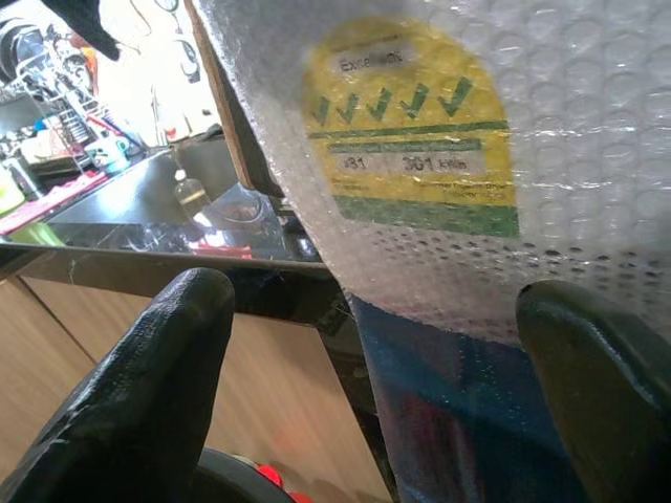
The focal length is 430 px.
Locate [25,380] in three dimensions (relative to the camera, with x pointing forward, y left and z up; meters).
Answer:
(1.071, 0.800, -0.337)

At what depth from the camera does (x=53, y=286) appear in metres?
0.92

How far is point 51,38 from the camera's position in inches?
47.00

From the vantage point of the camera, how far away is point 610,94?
0.327ft

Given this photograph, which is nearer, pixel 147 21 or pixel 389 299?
pixel 389 299

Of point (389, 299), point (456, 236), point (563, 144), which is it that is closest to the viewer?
point (563, 144)

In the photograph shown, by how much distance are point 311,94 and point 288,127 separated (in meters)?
0.02

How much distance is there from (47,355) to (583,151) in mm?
1269

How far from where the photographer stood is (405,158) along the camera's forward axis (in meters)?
0.14

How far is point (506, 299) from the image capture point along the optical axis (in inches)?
6.50

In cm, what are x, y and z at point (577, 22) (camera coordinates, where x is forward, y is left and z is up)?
(9.4, -5.3, 5.1)

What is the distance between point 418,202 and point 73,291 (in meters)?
0.94

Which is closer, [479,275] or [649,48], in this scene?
[649,48]

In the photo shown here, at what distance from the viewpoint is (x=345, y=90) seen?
0.14 m

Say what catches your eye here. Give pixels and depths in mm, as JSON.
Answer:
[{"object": "yellow label", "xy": [409, 114], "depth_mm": 130}]

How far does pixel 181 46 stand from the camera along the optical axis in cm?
110.4

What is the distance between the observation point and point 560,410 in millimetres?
82

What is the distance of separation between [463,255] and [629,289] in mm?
54
